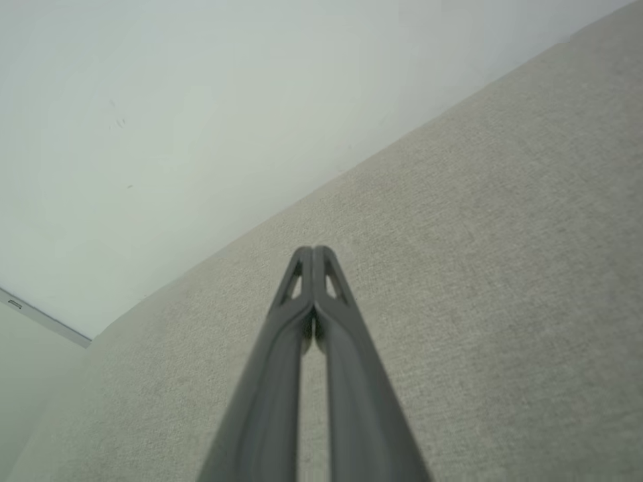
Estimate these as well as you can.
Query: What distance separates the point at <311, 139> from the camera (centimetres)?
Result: 58.8
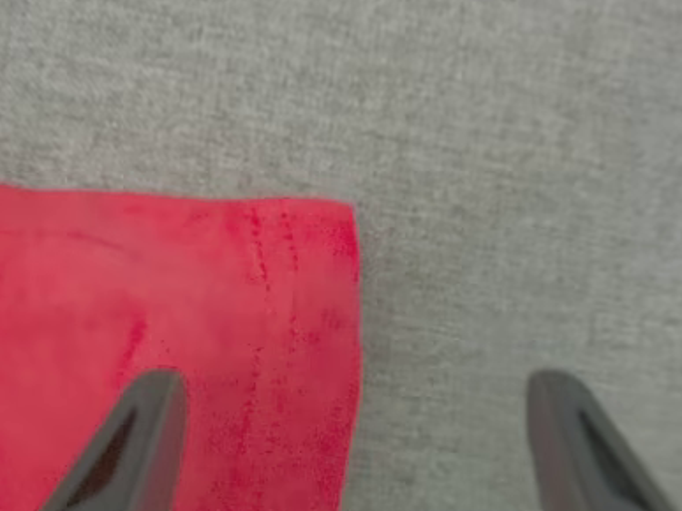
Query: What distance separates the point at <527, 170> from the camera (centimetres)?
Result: 16.0
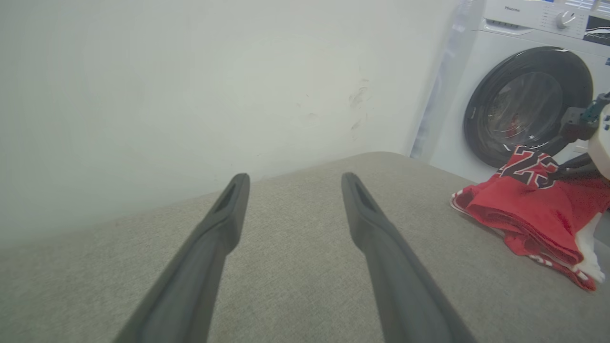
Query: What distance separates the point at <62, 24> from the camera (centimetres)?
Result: 28.3
